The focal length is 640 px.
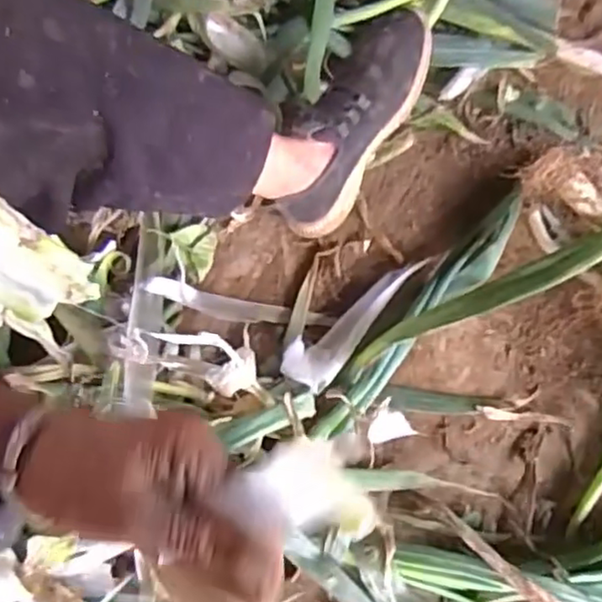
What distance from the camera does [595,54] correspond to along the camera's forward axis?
898mm

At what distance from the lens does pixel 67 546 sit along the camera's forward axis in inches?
23.08

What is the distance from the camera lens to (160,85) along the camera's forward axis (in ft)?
1.709

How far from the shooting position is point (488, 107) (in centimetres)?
88.4

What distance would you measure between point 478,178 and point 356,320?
0.241 m

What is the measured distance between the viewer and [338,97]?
72.2 centimetres

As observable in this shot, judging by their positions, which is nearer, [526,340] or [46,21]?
[46,21]

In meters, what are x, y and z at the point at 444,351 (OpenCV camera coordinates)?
(0.163, 0.064, 0.768)

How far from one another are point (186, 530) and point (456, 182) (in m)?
0.692

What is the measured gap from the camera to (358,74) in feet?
2.361

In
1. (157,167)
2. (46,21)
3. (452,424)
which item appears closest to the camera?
(46,21)

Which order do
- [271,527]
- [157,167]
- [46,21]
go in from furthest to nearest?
[157,167]
[46,21]
[271,527]

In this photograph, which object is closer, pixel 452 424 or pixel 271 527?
pixel 271 527

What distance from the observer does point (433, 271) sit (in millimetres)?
796

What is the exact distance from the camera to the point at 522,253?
82.9cm

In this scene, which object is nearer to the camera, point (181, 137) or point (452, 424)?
point (181, 137)

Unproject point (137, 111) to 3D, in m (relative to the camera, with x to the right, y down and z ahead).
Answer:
(-0.124, -0.137, 0.496)

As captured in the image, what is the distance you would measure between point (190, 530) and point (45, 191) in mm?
329

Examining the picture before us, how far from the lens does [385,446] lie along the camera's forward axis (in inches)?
28.57

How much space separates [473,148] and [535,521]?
45.9 centimetres

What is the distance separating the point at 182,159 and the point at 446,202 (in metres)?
0.390

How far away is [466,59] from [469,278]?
0.298 m

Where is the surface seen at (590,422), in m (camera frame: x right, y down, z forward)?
(0.324, 0.143, 0.752)
